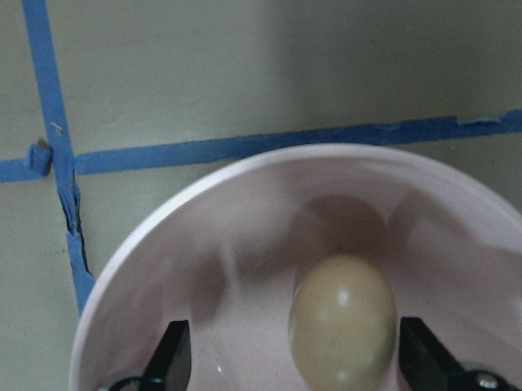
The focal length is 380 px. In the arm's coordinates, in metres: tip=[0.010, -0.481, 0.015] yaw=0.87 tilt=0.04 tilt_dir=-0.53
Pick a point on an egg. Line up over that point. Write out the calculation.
Egg: at (343, 314)
Spot straight below the gripper: (292, 332)
Error right in the image ≈ 0.017 m
Error up in the image ≈ 0.017 m
Image right, in the arm's axes = (cos(yaw), sin(yaw)) = (cos(0.87), sin(0.87)) = (0.645, 0.764)
Image up, in the arm's axes = (-sin(yaw), cos(yaw)) = (-0.764, 0.645)
Move = error right * image right + error up * image up = 0.017 * (0.645, 0.764) + 0.017 * (-0.764, 0.645) = (-0.002, 0.024) m
Goal = tip + move = (0.010, -0.481) + (-0.002, 0.024) = (0.008, -0.457) m
Length of the move = sqrt((-0.002)^2 + 0.024^2) = 0.024 m
Already lined up (within 0.02 m)? 0.024 >= 0.02, so no
